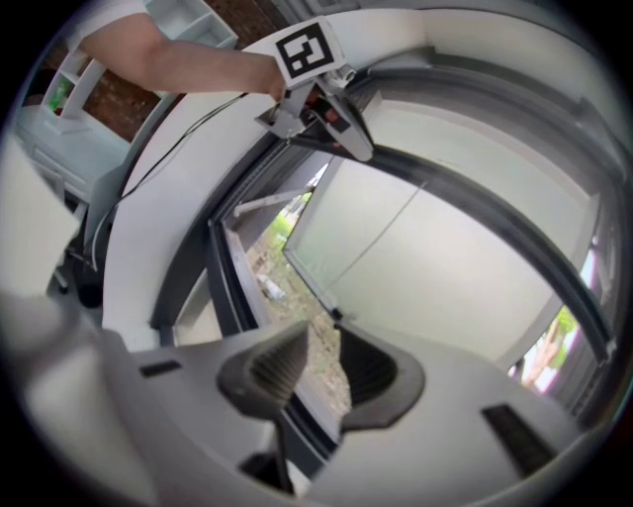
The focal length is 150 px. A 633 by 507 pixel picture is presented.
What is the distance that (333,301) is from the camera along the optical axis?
19.19 inches

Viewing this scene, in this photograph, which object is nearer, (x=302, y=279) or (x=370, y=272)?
(x=370, y=272)

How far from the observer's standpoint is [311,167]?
1.763 ft

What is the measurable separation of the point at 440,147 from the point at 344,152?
35.4cm

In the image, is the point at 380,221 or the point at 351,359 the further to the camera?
the point at 380,221

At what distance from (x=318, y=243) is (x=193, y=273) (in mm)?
514

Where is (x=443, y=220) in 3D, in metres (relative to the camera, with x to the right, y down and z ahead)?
(0.314, -0.073, 0.310)

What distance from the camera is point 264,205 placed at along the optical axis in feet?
1.559

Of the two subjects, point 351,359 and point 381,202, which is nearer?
point 351,359

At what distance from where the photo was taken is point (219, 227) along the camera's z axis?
15.27 inches

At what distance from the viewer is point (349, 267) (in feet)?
1.546

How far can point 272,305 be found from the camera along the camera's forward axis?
1.871 m

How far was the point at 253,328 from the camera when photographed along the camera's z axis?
21.2cm

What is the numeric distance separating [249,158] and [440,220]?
56.0cm

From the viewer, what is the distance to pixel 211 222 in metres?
0.388

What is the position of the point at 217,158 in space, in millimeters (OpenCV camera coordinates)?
(-303, -266, 348)

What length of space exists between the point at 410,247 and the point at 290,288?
72.58 inches
